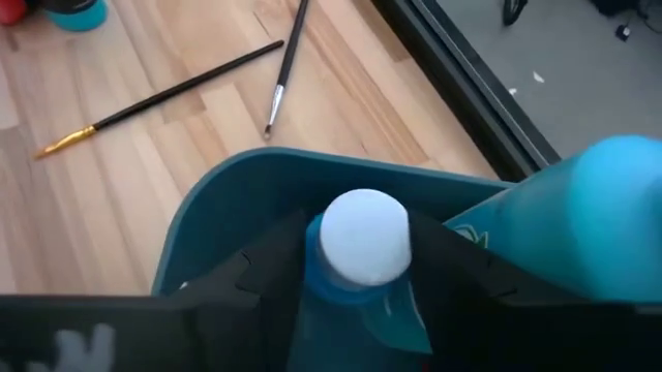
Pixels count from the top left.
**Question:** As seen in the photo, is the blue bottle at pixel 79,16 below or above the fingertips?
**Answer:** above

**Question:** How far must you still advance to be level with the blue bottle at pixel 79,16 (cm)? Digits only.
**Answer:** 13.2

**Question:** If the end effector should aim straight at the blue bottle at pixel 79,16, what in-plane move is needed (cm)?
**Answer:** left by 16.4; up by 8.3

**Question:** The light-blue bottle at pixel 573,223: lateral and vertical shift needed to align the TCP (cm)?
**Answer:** right by 3.6; up by 2.7

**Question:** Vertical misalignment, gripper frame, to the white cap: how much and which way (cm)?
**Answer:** up by 1.3

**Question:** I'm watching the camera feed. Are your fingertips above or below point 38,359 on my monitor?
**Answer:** above

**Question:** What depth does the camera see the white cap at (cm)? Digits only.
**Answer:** 9.0

